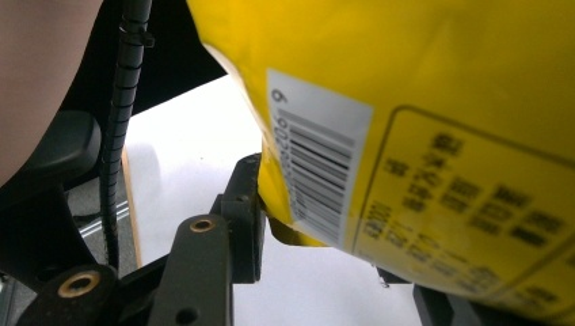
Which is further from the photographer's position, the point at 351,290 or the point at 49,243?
the point at 49,243

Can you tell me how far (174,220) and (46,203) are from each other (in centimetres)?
11.0

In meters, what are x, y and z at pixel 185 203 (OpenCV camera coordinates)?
(-0.086, 0.034, 0.248)

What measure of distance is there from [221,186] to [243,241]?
17.7 cm

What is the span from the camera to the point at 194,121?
1.063ft

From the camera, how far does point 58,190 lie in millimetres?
249

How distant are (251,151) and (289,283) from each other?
5.04 inches

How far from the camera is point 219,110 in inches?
12.95

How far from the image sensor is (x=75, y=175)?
8.56 inches

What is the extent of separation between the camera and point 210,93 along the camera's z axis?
0.357 meters

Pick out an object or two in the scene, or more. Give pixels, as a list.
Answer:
- bag (440, 102)

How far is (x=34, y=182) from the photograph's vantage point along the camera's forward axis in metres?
0.203

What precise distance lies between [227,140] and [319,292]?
0.171m

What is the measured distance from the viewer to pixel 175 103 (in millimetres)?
356

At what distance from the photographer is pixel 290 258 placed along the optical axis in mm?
196

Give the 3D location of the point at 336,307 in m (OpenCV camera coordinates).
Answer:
(0.029, 0.084, 0.170)

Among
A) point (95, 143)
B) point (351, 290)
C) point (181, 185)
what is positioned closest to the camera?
point (351, 290)

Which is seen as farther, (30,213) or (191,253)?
(30,213)
